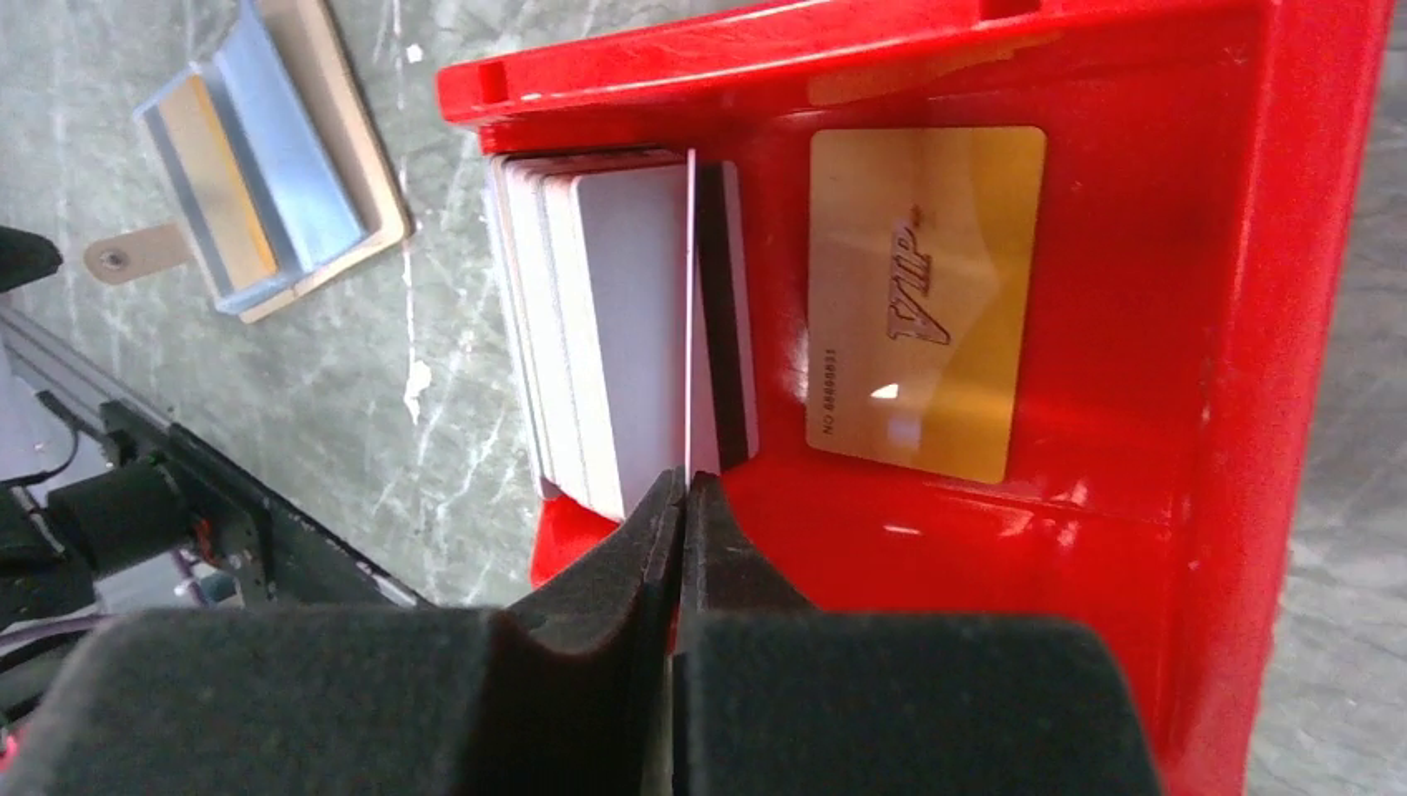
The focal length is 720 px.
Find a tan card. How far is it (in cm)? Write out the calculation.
Location: (925, 194)
Edge pixels: (919, 468), (928, 130)
Size in pixels = √((928 - 919)² + (468 - 130)²) = 338 px
Real size ≈ 8.3 cm
Depth = focal length × real size / size in pixels = 720 × 8.3 / 338 = 17.7 cm
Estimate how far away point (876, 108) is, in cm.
16.3
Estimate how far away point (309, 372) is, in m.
0.356
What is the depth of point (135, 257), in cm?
34.9
